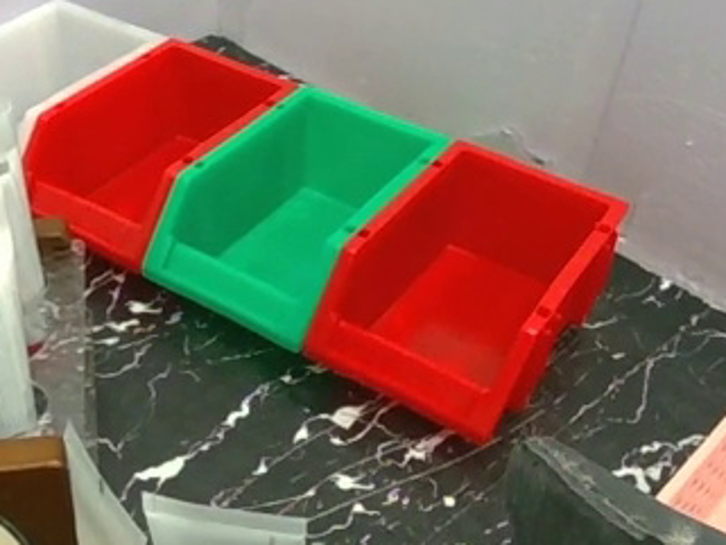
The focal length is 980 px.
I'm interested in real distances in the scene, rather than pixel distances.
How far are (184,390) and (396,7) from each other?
0.367 metres

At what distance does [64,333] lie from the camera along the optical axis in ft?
1.664

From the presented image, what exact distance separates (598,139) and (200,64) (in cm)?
28.9

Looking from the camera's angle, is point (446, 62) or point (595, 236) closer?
point (595, 236)

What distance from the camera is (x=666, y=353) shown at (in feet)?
2.066

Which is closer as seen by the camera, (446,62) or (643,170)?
(643,170)

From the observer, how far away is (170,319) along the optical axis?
0.618 meters

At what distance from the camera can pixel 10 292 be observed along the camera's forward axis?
0.438 m

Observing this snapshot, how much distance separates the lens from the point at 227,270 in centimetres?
58.6

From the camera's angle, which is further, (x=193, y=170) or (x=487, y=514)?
(x=193, y=170)

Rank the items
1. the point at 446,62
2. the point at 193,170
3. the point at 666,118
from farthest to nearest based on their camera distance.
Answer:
the point at 446,62 → the point at 666,118 → the point at 193,170

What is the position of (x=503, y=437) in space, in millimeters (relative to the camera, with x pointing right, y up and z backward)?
(78, -95, -563)

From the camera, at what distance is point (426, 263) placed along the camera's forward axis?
663 mm

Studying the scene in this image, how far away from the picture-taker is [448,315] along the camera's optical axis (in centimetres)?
63.5

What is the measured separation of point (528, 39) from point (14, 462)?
46.5 cm

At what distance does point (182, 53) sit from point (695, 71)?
35.4 centimetres

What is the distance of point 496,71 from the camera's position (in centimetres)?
73.8

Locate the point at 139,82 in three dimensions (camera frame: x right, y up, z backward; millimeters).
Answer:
(-164, 137, -709)

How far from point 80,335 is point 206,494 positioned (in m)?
0.108

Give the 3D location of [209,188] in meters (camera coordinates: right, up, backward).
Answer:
(-0.099, 0.053, -0.622)

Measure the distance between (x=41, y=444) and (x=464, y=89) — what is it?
0.455m

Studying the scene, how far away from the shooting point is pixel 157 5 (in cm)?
87.5

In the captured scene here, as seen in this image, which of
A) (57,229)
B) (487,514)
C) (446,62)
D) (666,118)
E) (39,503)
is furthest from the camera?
(446,62)
